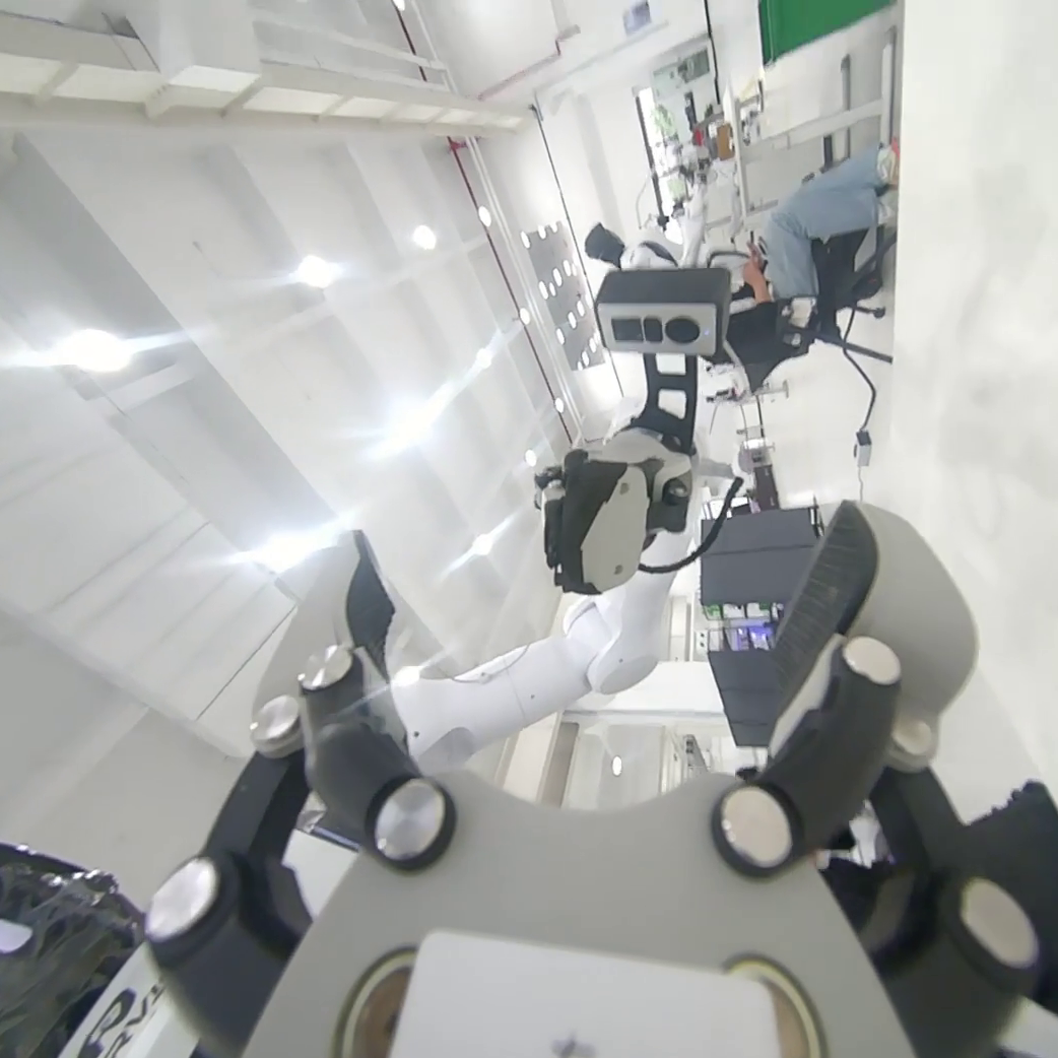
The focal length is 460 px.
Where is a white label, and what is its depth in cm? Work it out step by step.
Pixel: (487, 1003)
Opposite edges: (405, 1002), (771, 1002)
Apparent size = 771 - 405 = 366 px
True size ~ 3.5 cm
Depth = focal length * true size / apparent size = 460 * 3.5 / 366 = 4.4 cm
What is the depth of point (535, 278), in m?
6.82
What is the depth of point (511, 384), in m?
6.71
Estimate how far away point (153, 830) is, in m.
3.58
